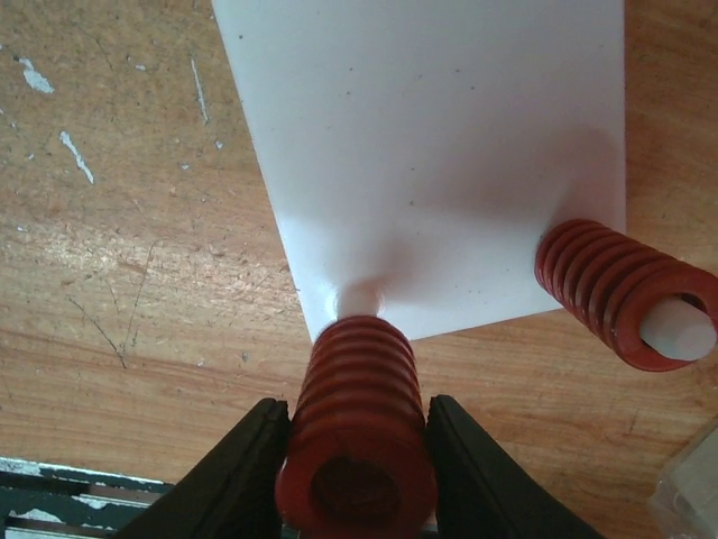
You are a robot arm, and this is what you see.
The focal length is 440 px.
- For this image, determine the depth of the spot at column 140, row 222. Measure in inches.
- 6.5 inches
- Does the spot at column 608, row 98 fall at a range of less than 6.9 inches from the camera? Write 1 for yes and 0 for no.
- 1
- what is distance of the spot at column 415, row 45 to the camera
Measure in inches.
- 5.2 inches
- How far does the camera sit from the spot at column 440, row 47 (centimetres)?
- 13.1 centimetres
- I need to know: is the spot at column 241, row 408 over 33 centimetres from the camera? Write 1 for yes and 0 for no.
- 0
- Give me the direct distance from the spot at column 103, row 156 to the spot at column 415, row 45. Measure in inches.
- 4.5 inches
